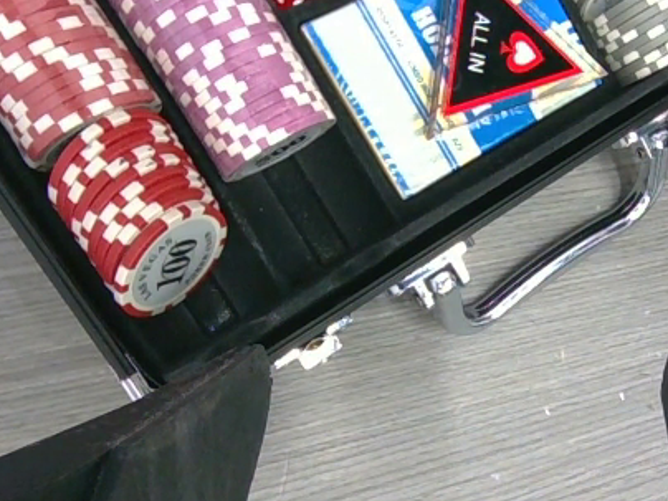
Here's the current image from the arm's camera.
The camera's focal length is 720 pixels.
- the point at (227,372) distance from viewpoint: 13.2 centimetres
- est. distance the point at (511,263) to the point at (227,372): 16.7 centimetres
- depth separation the point at (300,118) to the point at (574,308): 5.8 centimetres
- the point at (511,263) camera range: 27.3 centimetres
- farther from lens, the point at (9,491) or the point at (114,427): the point at (114,427)
- sensor-to-point at (538,186) distance: 24.0 centimetres
